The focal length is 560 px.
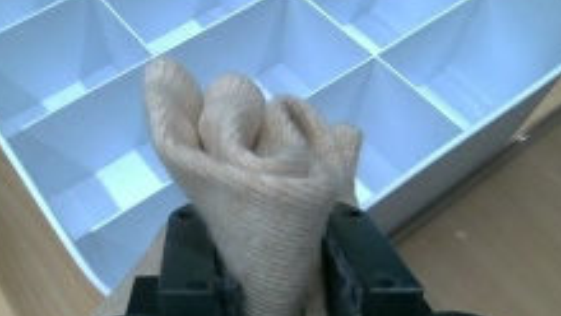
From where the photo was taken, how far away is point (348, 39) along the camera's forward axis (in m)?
0.27

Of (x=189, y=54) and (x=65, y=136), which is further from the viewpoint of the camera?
(x=189, y=54)

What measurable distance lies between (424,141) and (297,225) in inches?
7.69

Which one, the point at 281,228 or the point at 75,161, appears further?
the point at 75,161

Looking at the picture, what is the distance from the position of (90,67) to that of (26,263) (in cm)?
12.0

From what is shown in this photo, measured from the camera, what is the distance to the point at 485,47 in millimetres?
307

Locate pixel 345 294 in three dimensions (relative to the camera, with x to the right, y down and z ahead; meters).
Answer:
(0.009, 0.019, 0.079)

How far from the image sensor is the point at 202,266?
0.08 metres

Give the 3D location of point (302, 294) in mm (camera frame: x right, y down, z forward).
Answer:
(3, 21, 83)

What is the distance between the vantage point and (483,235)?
27.5 centimetres

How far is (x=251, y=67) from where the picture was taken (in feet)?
1.03

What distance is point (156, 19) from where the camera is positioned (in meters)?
0.33

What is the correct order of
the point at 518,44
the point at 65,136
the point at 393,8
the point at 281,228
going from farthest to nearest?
the point at 393,8, the point at 518,44, the point at 65,136, the point at 281,228

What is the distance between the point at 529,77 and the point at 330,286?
9.50 inches

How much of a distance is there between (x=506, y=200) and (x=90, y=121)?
20.6cm

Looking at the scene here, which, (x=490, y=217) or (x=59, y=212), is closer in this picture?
(x=59, y=212)

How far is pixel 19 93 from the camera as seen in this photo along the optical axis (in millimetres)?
291

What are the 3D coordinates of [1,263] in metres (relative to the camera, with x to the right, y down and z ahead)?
(-0.137, 0.052, 0.255)

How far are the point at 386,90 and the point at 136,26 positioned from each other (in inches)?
5.84

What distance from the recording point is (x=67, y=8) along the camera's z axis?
0.28 m

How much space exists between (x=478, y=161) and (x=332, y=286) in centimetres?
21.2

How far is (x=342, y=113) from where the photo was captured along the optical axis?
0.915ft

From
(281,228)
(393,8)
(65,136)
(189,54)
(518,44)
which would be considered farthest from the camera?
(393,8)
